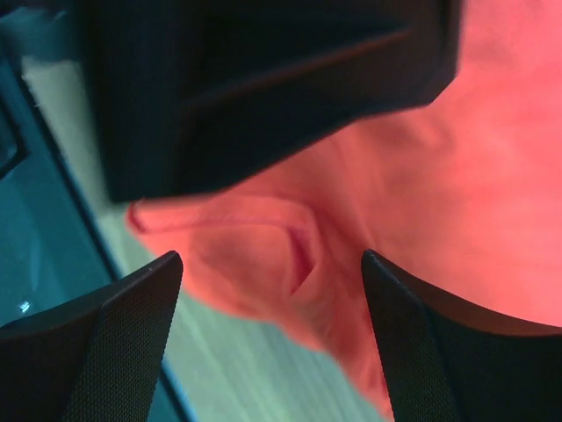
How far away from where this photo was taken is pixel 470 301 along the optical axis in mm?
143

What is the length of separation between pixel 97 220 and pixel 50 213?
39 mm

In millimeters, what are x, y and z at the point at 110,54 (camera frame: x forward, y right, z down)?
(45, -23, -21)

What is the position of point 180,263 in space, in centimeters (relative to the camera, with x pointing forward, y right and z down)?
(14.3, -4.3, 2.1)

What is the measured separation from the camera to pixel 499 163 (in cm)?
13.1

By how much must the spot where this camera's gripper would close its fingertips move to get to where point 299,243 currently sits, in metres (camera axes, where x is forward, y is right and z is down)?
(0.009, 0.014, -0.005)

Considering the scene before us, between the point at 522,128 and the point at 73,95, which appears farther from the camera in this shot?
the point at 73,95

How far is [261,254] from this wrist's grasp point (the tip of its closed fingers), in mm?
17

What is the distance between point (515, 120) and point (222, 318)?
6.41 inches

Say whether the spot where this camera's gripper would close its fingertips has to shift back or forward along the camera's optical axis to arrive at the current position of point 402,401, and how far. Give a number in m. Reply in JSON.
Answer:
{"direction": "back", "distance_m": 0.055}

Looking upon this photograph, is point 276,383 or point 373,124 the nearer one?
point 373,124

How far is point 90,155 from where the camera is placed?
0.197 metres

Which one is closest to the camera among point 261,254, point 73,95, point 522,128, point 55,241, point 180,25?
point 180,25

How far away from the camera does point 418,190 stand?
142 mm

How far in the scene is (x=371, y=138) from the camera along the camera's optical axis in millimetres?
144

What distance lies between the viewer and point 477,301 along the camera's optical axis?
14.3 cm

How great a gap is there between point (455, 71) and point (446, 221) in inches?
3.01

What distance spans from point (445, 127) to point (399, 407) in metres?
0.101

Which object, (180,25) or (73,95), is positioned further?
(73,95)

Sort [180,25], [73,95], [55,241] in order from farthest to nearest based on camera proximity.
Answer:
[55,241]
[73,95]
[180,25]

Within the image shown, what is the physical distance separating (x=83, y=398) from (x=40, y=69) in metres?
0.200

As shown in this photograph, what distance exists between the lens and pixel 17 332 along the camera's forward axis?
6.5 cm

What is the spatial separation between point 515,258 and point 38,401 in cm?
15.6

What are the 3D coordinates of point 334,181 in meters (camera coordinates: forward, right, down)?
(0.153, 0.022, -0.014)

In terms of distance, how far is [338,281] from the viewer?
0.154m

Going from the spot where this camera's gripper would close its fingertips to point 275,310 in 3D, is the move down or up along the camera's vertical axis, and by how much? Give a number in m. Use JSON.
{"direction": "down", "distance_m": 0.028}

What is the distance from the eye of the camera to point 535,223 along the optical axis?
0.130 m
